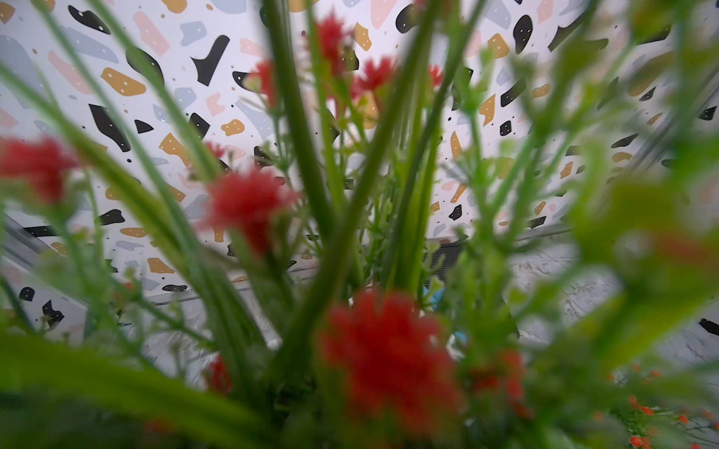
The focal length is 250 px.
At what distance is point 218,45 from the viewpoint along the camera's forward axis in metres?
0.305

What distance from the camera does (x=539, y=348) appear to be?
0.193 ft

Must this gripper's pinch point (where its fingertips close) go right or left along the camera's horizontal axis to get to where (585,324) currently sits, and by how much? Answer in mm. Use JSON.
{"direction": "right", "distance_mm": 53}

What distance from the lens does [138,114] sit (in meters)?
0.335

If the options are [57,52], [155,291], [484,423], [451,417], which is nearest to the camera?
[451,417]

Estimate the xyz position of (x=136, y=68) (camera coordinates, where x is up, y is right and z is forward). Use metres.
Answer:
(0.186, -0.265, 0.304)

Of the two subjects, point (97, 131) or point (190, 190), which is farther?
point (190, 190)

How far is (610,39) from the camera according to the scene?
1.216 feet

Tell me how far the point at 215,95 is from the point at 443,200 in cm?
45.1

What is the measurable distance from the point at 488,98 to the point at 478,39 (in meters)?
0.089

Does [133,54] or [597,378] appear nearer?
[597,378]

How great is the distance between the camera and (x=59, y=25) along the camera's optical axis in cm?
26.6

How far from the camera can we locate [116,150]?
1.168ft

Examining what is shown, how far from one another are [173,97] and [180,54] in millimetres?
52

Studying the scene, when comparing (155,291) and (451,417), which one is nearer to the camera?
(451,417)

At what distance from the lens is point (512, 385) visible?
0.056 meters

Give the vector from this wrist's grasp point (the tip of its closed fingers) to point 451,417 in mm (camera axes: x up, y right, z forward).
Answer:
(18, 18, -48)

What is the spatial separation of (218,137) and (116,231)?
25.1cm

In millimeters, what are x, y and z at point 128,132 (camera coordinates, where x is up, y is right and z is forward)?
(129, -311, 345)

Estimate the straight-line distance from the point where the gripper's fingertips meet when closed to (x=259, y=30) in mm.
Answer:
368

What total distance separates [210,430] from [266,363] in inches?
1.04

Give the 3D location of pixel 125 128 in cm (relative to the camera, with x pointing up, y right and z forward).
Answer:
(13.3, -31.2, 34.2)

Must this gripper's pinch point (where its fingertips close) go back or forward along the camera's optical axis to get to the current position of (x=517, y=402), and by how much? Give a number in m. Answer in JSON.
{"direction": "back", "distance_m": 0.041}

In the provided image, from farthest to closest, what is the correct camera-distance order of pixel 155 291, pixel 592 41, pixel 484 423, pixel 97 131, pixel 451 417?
pixel 155 291 → pixel 592 41 → pixel 97 131 → pixel 484 423 → pixel 451 417

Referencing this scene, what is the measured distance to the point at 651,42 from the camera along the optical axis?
1.273ft

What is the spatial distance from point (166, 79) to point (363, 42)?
25.5 centimetres

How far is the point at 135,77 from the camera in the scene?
1.012ft
